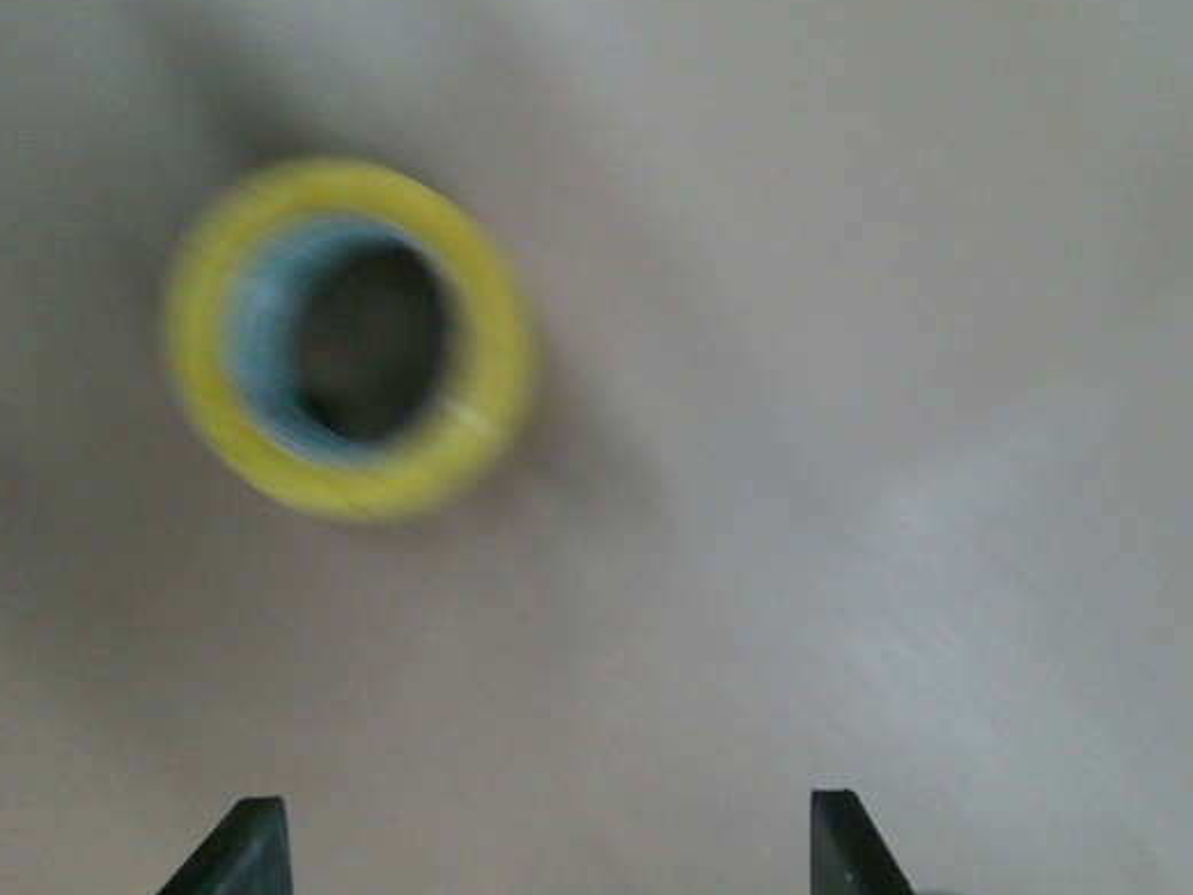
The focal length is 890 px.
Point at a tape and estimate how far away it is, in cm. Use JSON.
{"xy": [354, 340], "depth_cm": 32.3}
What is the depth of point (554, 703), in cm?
34.1
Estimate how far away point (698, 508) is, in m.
0.33
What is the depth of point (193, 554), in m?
0.33
